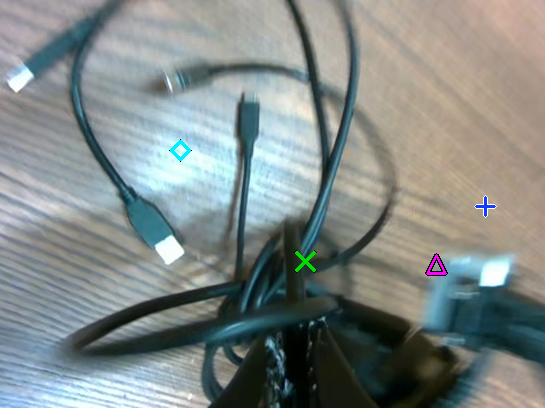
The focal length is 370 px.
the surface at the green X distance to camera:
10 inches.
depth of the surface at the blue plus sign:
13 inches.
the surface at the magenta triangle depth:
12 inches.
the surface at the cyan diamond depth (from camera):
9 inches.
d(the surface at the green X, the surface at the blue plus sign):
7 inches.
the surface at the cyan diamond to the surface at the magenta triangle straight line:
9 inches.
